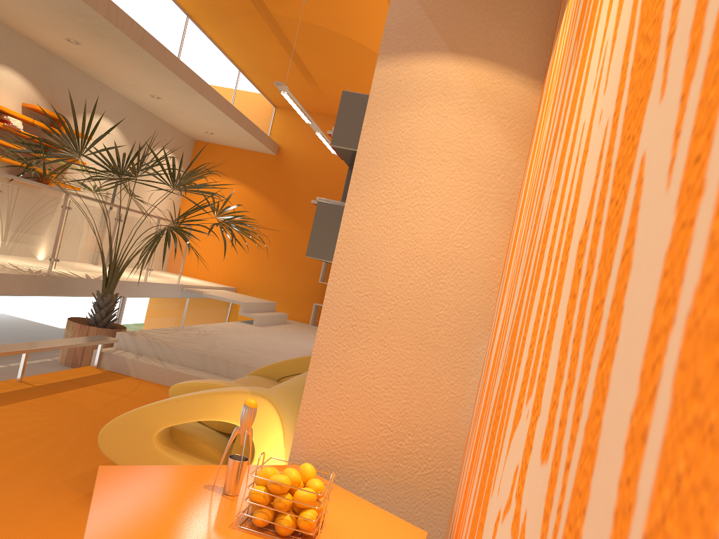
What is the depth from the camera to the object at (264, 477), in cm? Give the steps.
Edges: (273, 466), (256, 485)
Physical span across the view ≈ 6.7 cm
Span in pixels = √((273 − 256)² + (485 − 466)²) = 25 px
Focal length ≈ 620 px
Distance from the camera = focal length × physical span / span in pixels = 620 × 6.7 / 25 = 166.2 cm
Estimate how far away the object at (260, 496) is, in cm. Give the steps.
Edges: (248, 496), (271, 496)
Physical span across the view ≈ 6.0 cm
Span in pixels = 271 − 248 = 23 px
Distance from the camera = focal length × physical span / span in pixels = 620 × 6.0 / 23 = 161.7 cm
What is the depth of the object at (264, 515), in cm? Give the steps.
Edges: (252, 515), (274, 515)
Physical span across the view ≈ 5.7 cm
Span in pixels = 274 − 252 = 22 px
Distance from the camera = focal length × physical span / span in pixels = 620 × 5.7 / 22 = 160.6 cm
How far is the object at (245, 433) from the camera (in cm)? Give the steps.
Edges: (257, 404), (223, 491)
Physical span across the view ≈ 27.3 cm
Span in pixels = √((257 − 223)² + (491 − 404)²) = 93 px
Distance from the camera = focal length × physical span / span in pixels = 620 × 27.3 / 93 = 182.0 cm
